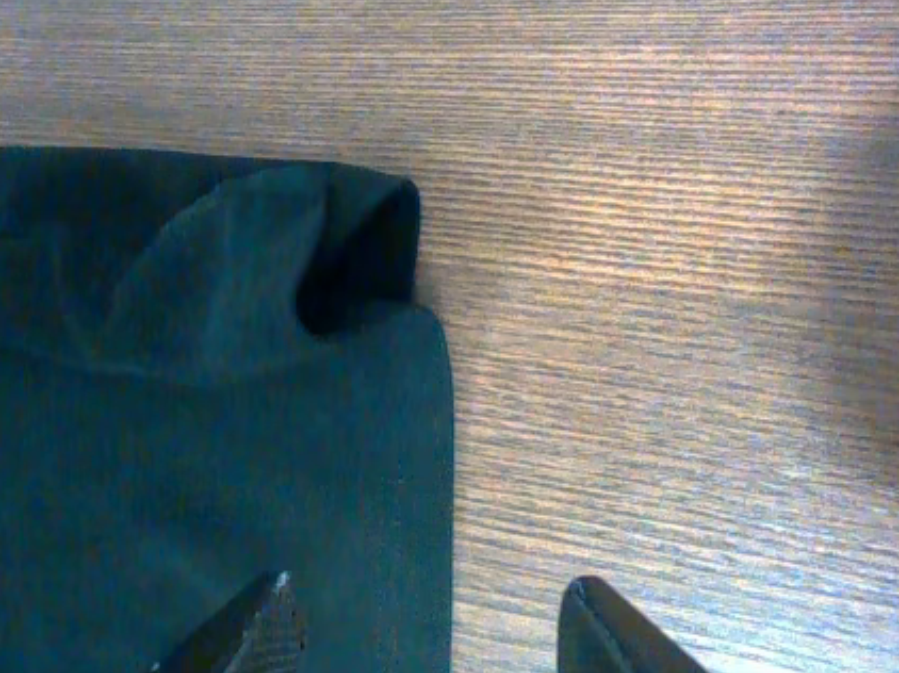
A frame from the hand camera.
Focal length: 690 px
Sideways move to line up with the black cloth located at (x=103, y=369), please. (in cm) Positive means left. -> 10
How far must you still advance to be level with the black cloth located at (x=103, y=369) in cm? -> 12
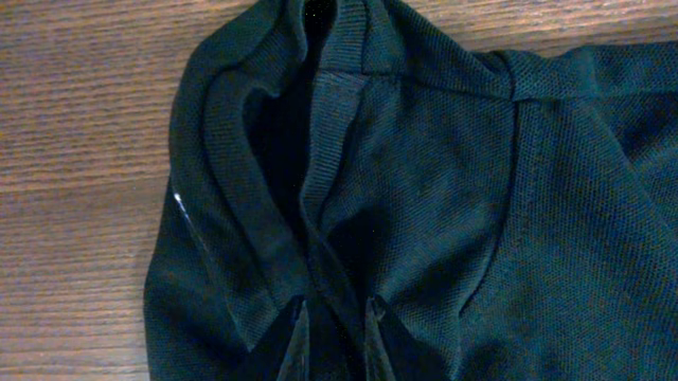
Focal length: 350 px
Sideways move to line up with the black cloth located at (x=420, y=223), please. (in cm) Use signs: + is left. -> -3
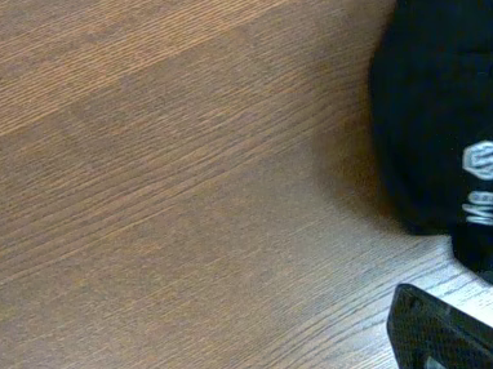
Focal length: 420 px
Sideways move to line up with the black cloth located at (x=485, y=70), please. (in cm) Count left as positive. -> -20
